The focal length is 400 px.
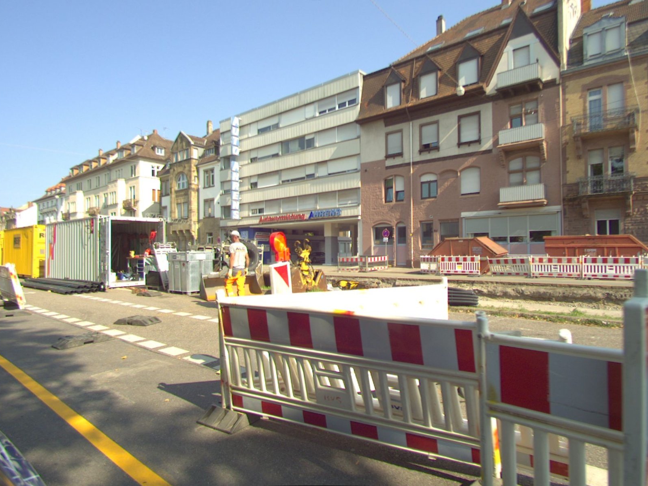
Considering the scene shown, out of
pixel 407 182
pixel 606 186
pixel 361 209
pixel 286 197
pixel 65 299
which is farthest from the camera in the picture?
pixel 286 197

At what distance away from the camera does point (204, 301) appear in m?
11.1

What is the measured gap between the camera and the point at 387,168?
105ft

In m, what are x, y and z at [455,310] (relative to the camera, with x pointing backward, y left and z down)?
(-8.34, -2.70, 1.36)

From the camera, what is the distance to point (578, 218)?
23634 millimetres

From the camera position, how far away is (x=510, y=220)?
1024 inches

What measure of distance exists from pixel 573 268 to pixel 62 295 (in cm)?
2195

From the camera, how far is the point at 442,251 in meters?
24.1

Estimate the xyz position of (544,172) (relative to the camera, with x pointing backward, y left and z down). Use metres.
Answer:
(-24.84, -13.46, -4.20)

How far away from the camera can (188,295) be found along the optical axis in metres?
12.2

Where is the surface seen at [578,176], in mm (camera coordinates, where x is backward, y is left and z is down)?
(-23555, -14694, -3731)

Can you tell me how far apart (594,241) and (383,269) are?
13110 millimetres

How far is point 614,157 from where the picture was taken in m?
22.7

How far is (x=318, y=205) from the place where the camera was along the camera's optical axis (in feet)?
121

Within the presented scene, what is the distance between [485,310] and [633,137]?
785 inches

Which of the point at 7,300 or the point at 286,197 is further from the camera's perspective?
the point at 286,197

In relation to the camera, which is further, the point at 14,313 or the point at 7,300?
the point at 7,300

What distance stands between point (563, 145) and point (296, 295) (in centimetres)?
2086

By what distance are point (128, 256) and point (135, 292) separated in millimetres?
5402

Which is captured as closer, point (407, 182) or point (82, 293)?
point (82, 293)

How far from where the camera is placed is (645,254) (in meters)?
18.2

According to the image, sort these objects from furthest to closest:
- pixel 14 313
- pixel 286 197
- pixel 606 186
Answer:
pixel 286 197 → pixel 606 186 → pixel 14 313

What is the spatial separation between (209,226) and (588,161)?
1483 inches
